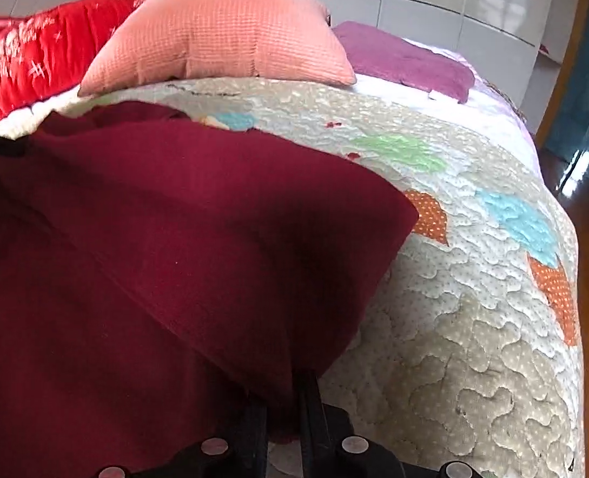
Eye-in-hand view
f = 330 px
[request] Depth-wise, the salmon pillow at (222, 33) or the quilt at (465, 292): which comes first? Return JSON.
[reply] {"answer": "quilt"}
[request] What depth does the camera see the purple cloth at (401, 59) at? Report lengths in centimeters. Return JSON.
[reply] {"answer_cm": 58.5}
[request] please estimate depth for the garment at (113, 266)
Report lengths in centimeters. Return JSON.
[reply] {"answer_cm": 16.8}
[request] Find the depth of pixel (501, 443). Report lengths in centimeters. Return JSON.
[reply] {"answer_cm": 11.5}
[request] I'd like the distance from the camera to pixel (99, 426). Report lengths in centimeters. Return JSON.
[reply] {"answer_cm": 10.7}
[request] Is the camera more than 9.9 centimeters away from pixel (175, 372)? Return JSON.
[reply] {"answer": true}
